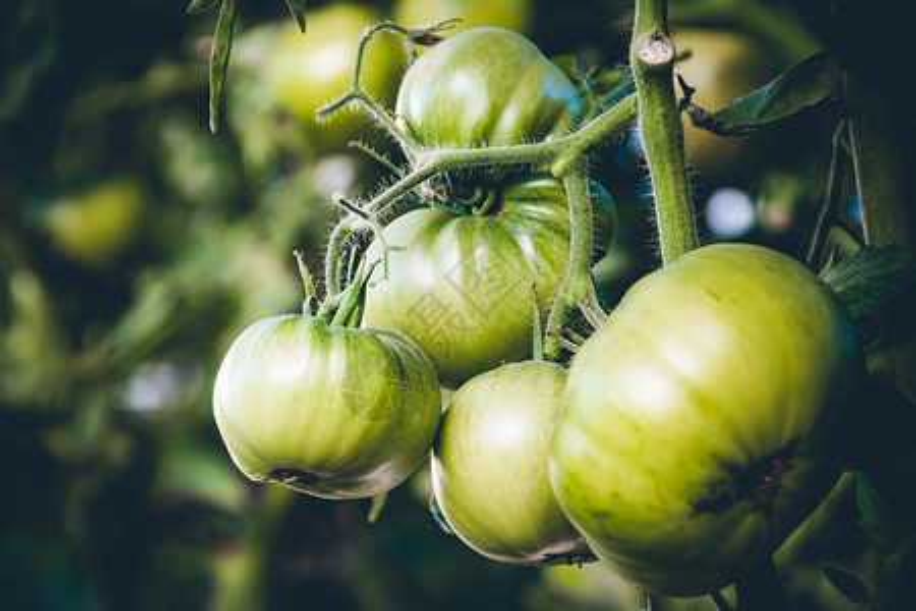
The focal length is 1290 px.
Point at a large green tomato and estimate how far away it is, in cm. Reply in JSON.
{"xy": [705, 416], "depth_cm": 32.1}
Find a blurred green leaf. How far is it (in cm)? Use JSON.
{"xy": [778, 96], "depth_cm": 40.5}
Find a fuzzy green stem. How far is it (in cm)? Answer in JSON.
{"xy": [579, 259], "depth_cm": 39.3}
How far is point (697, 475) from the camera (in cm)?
32.2
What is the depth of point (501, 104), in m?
0.43
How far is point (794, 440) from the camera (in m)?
0.33
